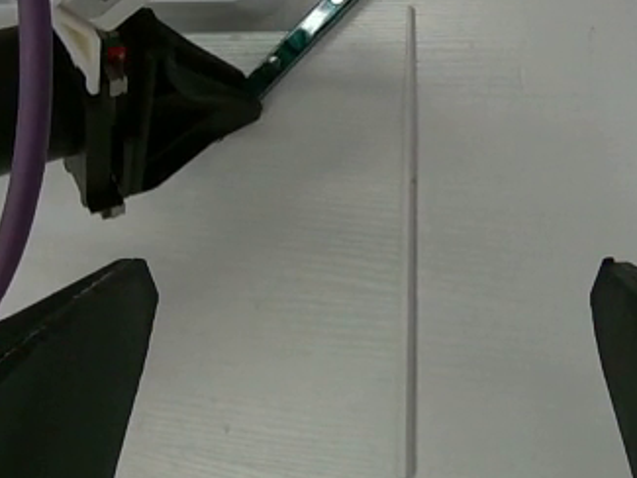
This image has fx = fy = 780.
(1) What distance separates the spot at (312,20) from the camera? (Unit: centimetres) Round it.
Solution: 39
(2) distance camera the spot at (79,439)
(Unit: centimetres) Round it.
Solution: 12
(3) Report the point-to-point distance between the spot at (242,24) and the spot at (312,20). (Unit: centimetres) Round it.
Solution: 4
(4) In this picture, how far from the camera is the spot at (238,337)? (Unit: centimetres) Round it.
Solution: 42
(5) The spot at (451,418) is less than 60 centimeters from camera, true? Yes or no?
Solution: Yes
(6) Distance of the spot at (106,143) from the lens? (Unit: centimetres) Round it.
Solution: 31
